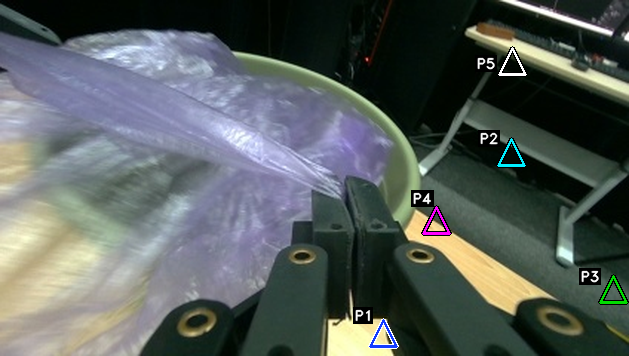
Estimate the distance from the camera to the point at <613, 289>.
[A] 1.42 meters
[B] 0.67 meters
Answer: A
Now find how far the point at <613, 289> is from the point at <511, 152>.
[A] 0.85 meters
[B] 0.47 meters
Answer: A
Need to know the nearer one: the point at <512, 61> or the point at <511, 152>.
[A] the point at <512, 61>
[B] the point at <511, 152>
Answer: A
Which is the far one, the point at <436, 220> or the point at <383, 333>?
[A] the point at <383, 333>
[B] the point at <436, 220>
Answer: B
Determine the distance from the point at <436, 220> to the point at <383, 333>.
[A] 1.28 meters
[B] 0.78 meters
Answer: A
